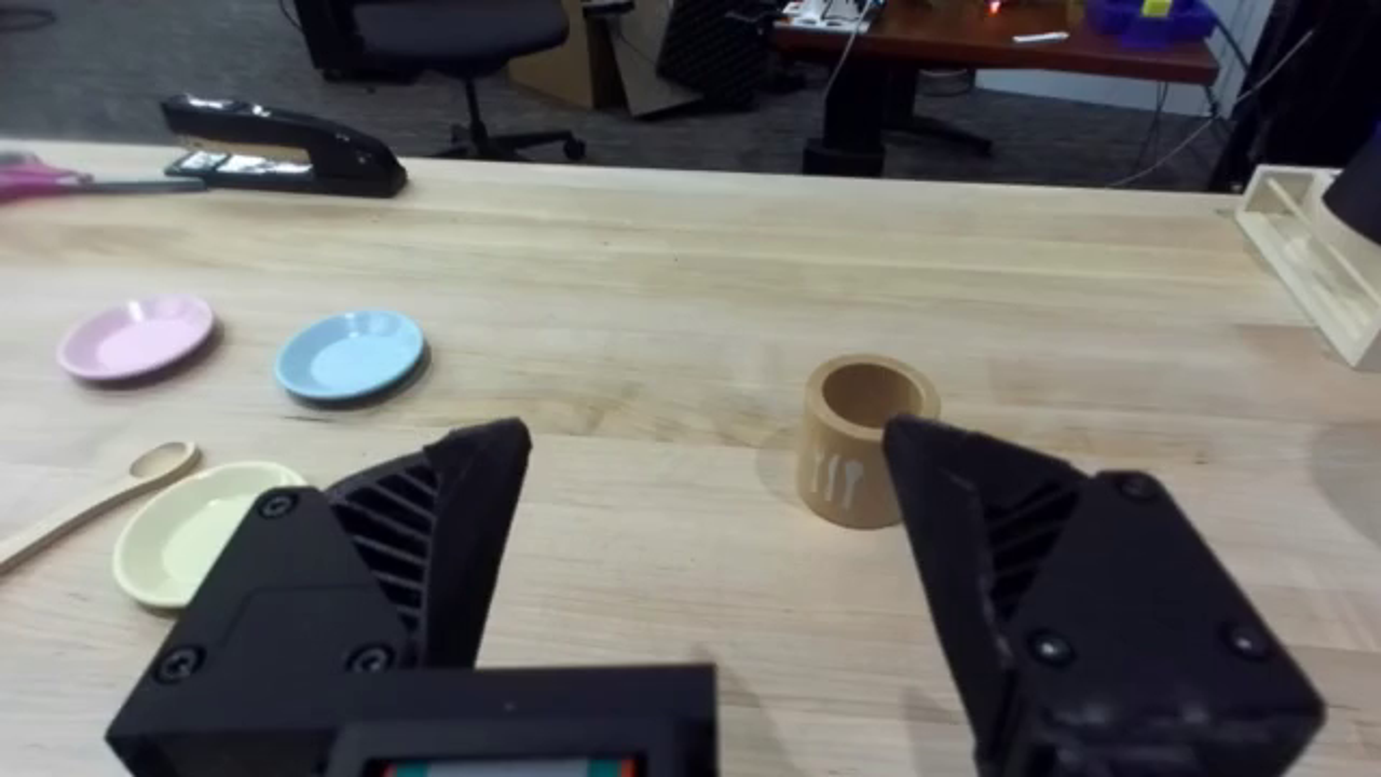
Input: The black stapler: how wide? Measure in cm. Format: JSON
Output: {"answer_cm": 6.1}
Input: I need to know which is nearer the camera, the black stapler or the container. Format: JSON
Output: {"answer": "container"}
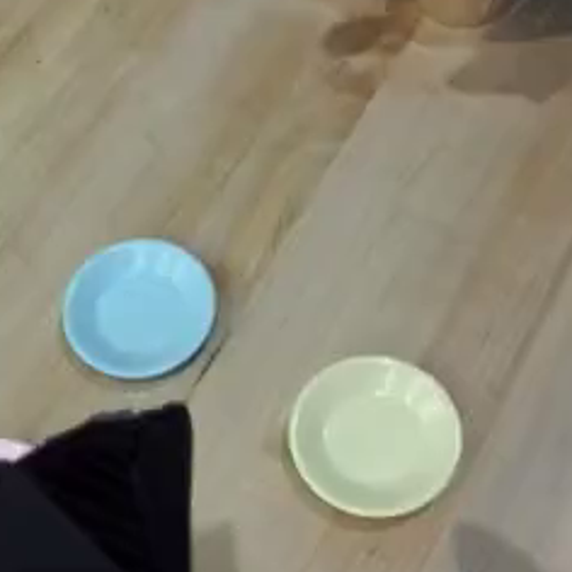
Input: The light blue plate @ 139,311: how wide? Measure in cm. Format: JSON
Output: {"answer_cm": 8.0}
